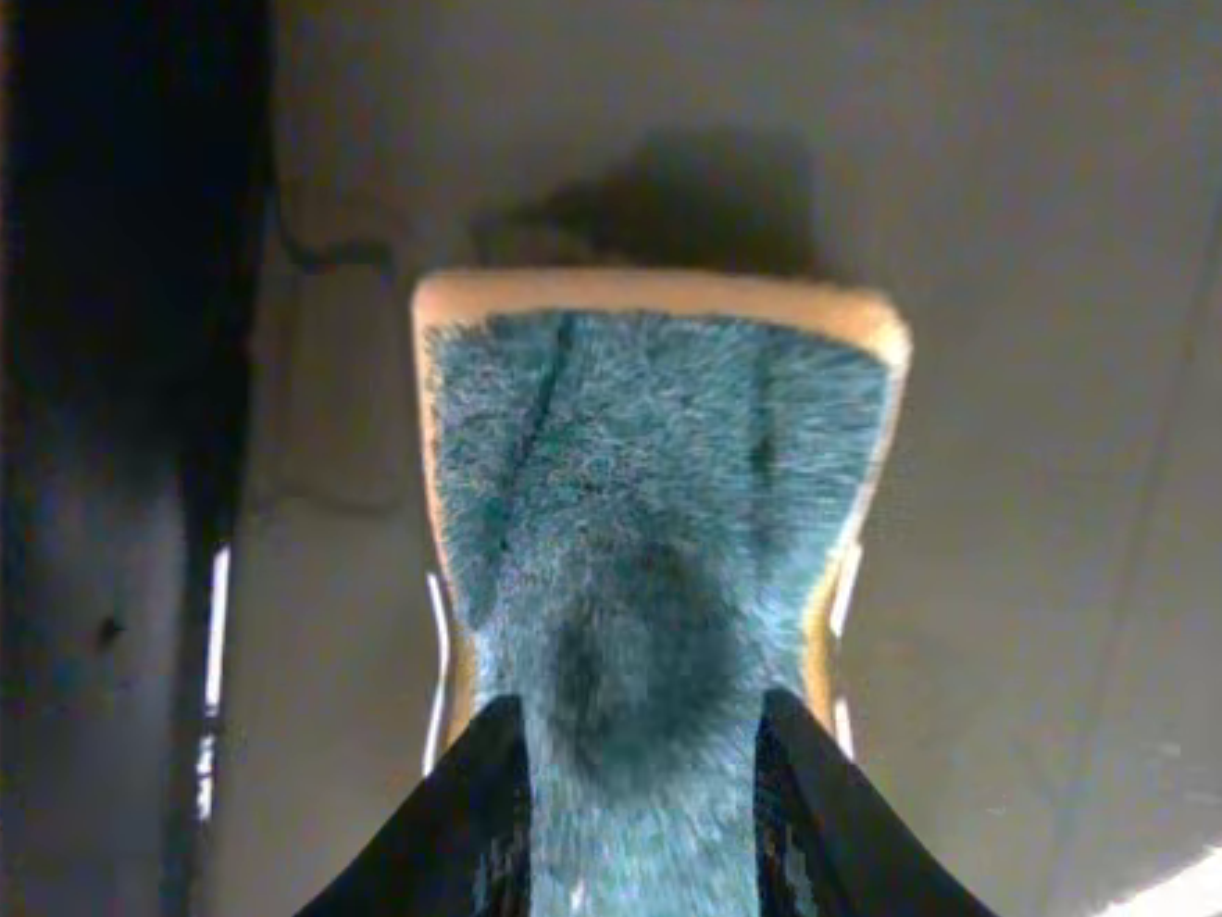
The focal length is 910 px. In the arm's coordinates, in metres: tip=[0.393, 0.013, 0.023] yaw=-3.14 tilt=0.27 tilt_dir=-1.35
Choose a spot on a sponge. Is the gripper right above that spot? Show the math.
Sponge: pixel (662, 404)
Going straight down, the gripper lands at: (645, 715)
Error right in the picture ≈ 0.001 m
Error up in the picture ≈ 0.036 m
Picture right, in the arm's axes = (cos(yaw), sin(yaw)) = (cos(-3.14), sin(-3.14)) = (-1.000, -0.002)
Picture up, in the arm's axes = (-sin(yaw), cos(yaw)) = (0.002, -1.000)
Move = error right * picture right + error up * picture up = 0.001 * (-1.000, -0.002) + 0.036 * (0.002, -1.000) = (-0.001, -0.036) m
Target = tip + move = (0.393, 0.013) + (-0.001, -0.036) = (0.392, -0.023) m
Distance to move = sqrt((-0.001)^2 + (-0.036)^2) = 0.036 m
Lined up (within 0.02 m)? 0.036 >= 0.02, so no
